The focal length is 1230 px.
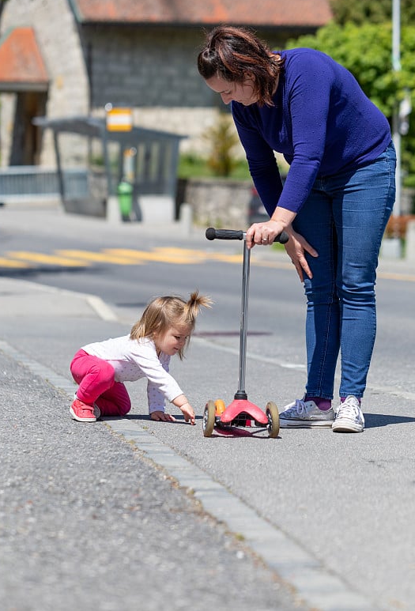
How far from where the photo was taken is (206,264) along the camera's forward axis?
21.7 meters

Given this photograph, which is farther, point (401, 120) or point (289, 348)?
point (401, 120)

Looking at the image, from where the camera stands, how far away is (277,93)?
5027 millimetres

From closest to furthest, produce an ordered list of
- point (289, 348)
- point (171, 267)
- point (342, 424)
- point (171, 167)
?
1. point (342, 424)
2. point (289, 348)
3. point (171, 267)
4. point (171, 167)

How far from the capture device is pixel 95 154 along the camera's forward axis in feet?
116

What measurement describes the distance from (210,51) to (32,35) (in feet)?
140

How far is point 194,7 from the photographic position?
140 feet

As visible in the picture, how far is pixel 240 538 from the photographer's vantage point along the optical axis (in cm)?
353

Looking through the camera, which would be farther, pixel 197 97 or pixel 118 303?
pixel 197 97

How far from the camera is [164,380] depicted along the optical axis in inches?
212

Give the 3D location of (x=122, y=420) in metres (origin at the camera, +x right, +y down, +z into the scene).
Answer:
(-0.39, 0.53, 5.63)

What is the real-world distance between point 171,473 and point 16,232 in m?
27.1

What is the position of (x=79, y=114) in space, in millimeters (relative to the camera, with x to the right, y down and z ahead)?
(-4573, -6831, 43863)

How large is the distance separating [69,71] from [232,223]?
551 inches

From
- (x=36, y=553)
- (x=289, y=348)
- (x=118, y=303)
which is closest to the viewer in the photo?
(x=36, y=553)

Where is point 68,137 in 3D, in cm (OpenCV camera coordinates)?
(-419, -505, 3699)

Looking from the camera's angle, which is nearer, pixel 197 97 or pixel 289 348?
pixel 289 348

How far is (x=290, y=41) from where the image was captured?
3450 centimetres

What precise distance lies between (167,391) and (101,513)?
158 centimetres

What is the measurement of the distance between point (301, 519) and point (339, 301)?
6.40 feet

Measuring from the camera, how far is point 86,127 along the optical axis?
35178 millimetres

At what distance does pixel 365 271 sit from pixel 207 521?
194cm

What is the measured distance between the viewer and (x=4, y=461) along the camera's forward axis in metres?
4.59
